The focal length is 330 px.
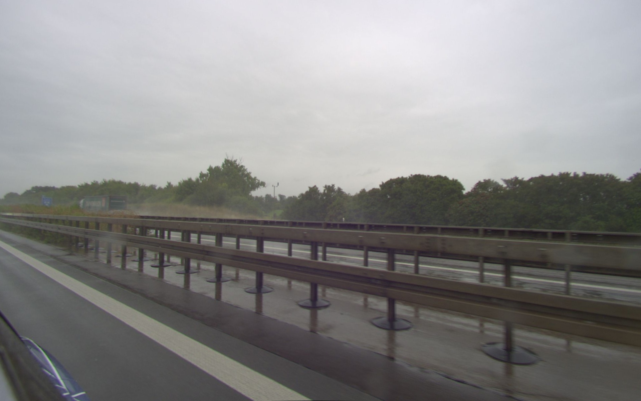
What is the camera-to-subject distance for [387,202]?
31.2 m

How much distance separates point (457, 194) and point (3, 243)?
2943 cm

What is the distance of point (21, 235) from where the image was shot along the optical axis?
775 inches

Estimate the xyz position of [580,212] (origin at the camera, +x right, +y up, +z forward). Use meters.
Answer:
(17.11, -0.83, 21.51)

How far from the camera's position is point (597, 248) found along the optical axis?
2.78 metres

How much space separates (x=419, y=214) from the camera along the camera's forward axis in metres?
28.2

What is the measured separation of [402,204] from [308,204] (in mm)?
11248

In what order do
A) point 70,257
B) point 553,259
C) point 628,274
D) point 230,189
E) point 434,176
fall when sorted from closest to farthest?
point 628,274 → point 553,259 → point 70,257 → point 434,176 → point 230,189

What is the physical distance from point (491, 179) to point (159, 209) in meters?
60.5

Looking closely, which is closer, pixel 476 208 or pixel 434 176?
pixel 476 208

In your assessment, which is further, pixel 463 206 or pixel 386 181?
pixel 386 181

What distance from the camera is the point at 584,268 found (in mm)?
2816

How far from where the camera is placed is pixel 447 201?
90.8ft

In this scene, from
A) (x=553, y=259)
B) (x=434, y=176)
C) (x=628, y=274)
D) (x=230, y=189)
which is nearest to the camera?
(x=628, y=274)

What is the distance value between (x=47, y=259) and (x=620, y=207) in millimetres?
28646

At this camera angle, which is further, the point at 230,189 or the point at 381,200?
the point at 230,189

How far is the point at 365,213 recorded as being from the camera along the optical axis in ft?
103

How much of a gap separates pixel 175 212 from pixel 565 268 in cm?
6501

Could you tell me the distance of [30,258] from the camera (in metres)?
9.77

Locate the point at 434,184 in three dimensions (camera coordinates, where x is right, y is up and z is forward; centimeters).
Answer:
(1040, 123, 2919)

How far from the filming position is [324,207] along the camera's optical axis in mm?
36319

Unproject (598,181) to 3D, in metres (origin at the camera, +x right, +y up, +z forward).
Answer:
(17.94, 1.12, 21.11)

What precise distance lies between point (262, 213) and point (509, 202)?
4322cm
